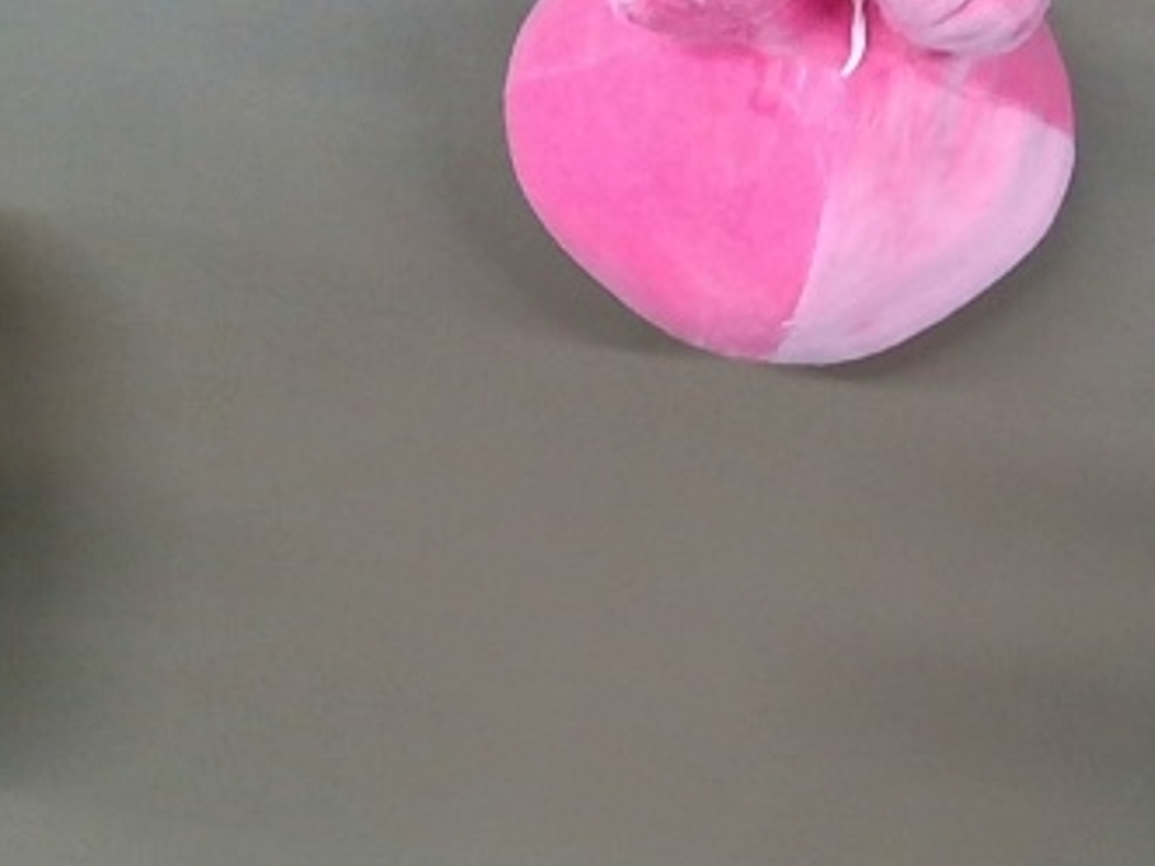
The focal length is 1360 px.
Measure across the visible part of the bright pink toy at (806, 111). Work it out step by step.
Actual size ≈ 17.9 cm
Endpoints: (507, 111), (1069, 111)
Size in pixels = 1069 − 507 = 562 px
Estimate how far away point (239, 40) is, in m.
0.512
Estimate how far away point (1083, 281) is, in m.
0.522
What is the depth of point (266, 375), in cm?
54.3
